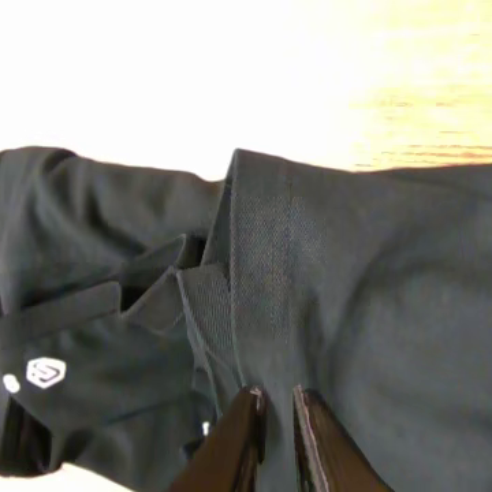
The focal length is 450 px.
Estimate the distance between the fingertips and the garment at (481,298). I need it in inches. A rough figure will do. 5 inches
